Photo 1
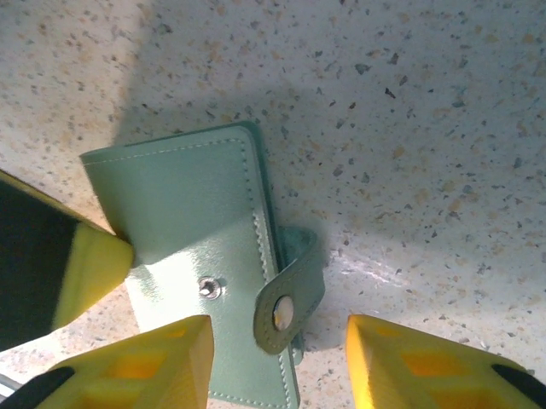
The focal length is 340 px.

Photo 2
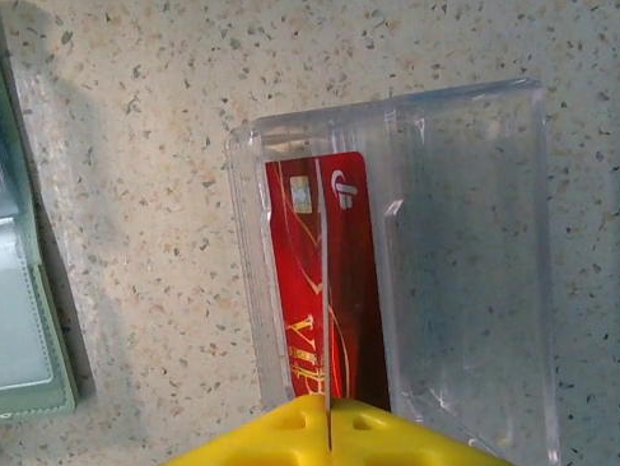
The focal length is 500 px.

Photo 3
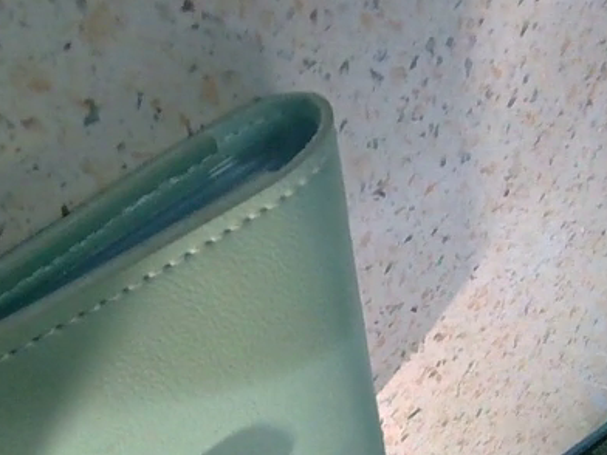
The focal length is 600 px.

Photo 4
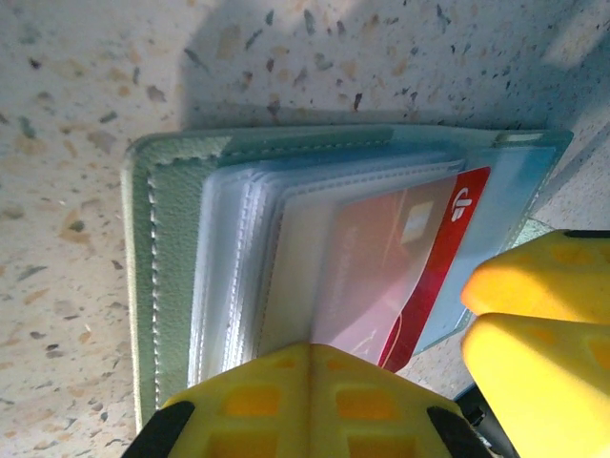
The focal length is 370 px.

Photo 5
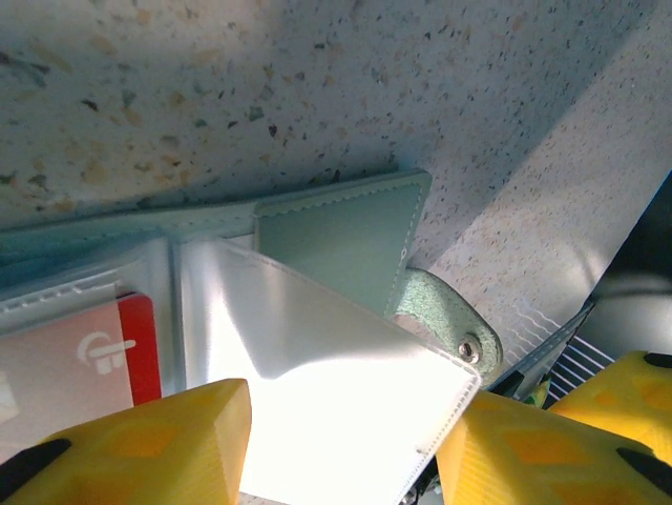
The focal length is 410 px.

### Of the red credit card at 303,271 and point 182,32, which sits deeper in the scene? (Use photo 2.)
point 182,32

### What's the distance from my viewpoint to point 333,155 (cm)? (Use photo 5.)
around 9.9 centimeters

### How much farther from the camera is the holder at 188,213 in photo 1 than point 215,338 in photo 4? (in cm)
5.2 centimeters

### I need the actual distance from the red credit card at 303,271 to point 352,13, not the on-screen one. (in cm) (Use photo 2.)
around 10.2 centimeters

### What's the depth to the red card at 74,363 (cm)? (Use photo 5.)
around 6.8 centimeters

